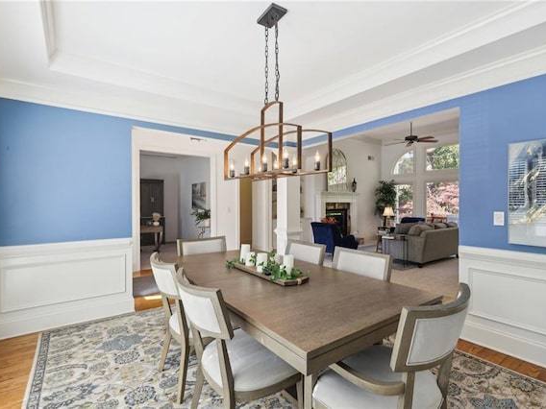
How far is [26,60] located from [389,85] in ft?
10.6

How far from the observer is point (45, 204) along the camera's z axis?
9.95 feet

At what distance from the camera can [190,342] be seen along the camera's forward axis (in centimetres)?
193

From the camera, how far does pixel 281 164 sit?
6.78ft

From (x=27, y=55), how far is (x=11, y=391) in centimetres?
250

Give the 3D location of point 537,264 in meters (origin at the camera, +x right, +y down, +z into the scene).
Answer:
(2.07, 0.47, 2.22)

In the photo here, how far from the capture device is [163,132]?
381 cm

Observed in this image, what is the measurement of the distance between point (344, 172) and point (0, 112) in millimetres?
7357

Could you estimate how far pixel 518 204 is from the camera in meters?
2.33

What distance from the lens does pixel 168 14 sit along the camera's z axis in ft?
6.79

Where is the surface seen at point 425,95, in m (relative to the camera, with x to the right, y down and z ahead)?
(1.56, -1.12, 2.94)

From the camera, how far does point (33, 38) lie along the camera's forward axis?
2.14 metres

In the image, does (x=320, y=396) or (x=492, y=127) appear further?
(x=492, y=127)

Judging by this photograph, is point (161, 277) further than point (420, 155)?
No

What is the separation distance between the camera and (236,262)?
8.03ft

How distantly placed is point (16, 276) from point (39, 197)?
0.80m

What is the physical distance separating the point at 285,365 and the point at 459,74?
2.83 meters

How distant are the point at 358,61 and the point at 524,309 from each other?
8.39 feet

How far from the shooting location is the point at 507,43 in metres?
2.11

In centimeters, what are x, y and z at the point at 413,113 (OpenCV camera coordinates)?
(152, -98, 310)

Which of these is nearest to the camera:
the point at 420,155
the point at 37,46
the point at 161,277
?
the point at 161,277

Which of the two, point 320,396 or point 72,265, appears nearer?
point 320,396

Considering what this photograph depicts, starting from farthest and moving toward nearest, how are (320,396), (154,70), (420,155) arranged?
(420,155) → (154,70) → (320,396)
